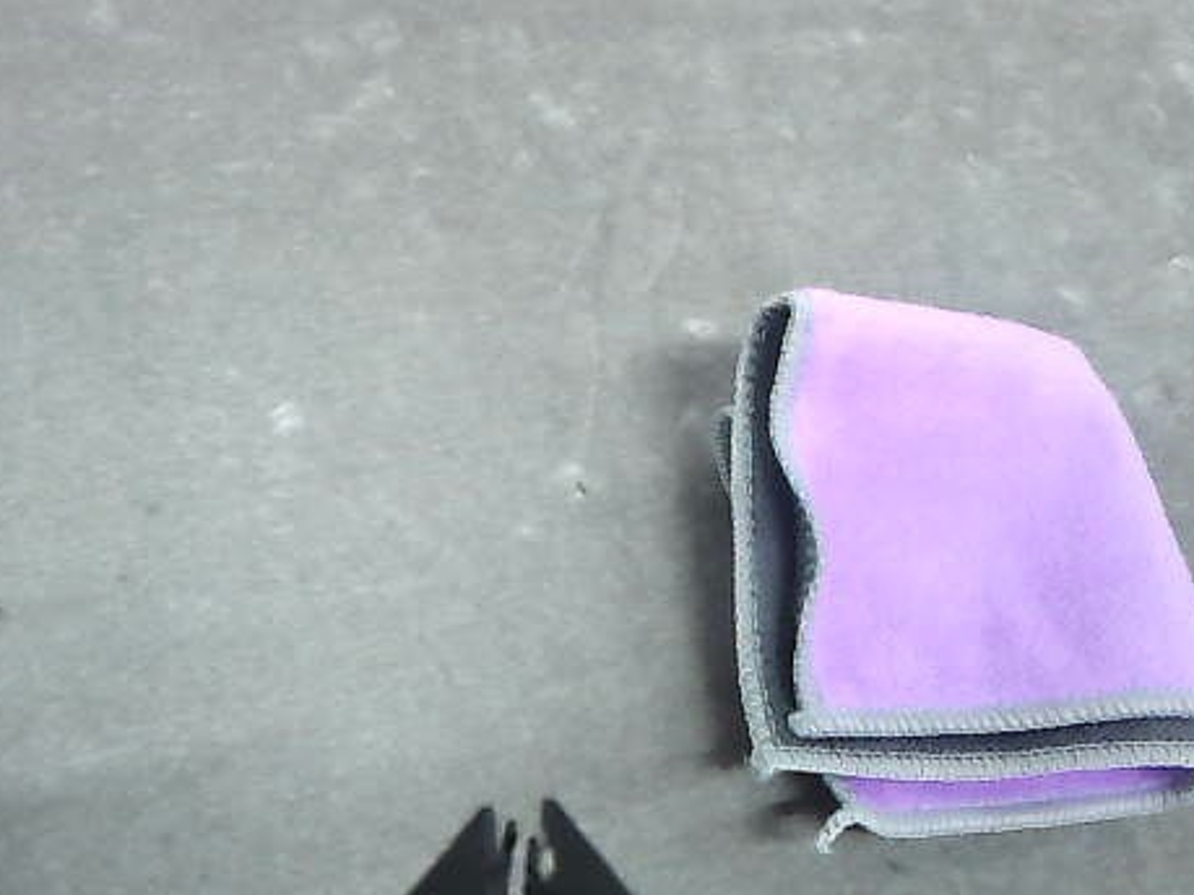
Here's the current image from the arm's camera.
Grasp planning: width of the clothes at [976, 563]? The breadth of the clothes at [976, 563] is about 11.3 cm.
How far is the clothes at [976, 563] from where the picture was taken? Looking through the camera, the clothes at [976, 563] is about 29.6 cm away.
